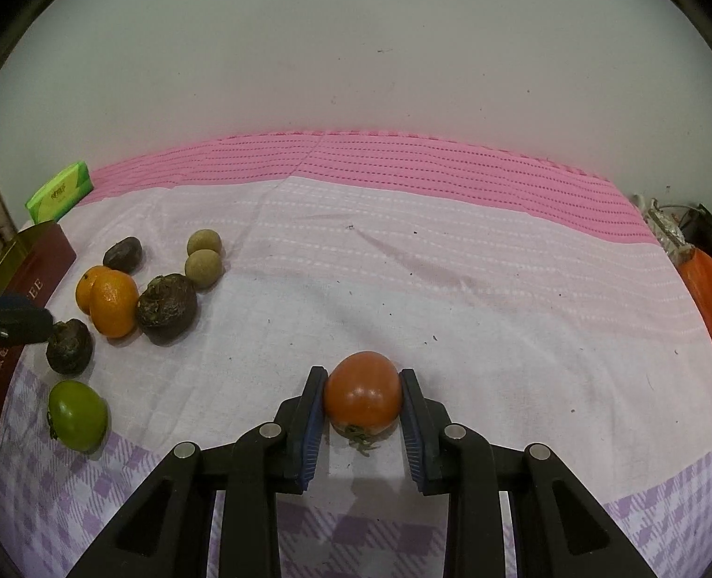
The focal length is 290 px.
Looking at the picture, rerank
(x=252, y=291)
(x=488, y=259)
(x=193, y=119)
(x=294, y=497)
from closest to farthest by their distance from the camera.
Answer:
(x=294, y=497) → (x=252, y=291) → (x=488, y=259) → (x=193, y=119)

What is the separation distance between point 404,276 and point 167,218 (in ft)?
0.707

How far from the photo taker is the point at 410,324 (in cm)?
14.4

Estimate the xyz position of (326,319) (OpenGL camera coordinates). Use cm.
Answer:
(-1.5, -1.5, -14.5)

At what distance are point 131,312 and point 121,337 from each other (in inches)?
0.95

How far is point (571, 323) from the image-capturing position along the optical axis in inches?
5.65

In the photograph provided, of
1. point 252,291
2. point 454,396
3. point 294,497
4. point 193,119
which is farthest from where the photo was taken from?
point 193,119

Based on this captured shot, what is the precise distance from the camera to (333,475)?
95 mm

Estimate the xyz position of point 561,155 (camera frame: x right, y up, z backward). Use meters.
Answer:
(0.292, 0.195, -0.302)

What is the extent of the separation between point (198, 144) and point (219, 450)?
1.405 feet

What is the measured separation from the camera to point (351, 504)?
87 millimetres

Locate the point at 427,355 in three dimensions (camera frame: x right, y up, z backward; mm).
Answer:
(34, -31, -132)

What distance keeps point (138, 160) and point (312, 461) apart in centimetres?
54.4

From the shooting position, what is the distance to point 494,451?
69 mm

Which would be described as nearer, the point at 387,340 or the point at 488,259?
the point at 387,340

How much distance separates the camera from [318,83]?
0.300 metres

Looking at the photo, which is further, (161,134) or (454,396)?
(161,134)

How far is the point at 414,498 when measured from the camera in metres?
0.088

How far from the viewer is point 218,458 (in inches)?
2.63

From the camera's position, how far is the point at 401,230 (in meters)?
0.193

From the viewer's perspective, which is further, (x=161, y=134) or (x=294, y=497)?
(x=161, y=134)

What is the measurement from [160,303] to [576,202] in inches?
15.41

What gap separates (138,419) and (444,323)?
0.545 ft
